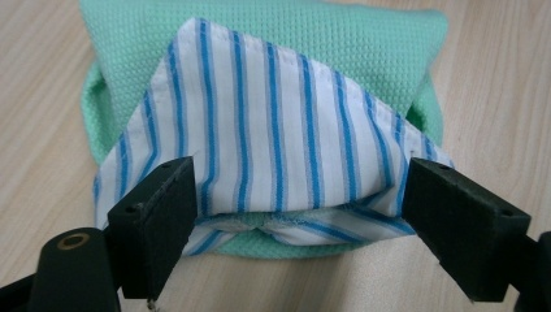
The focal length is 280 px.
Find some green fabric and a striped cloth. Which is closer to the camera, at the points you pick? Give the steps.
Green fabric: pixel (380, 43), depth ≈ 11.8 cm
Striped cloth: pixel (300, 147), depth ≈ 9.4 cm
Comparison: 9.4 < 11.8
Closer: striped cloth
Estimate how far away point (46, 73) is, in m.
0.151
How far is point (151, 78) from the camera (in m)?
0.099
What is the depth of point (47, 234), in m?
0.129
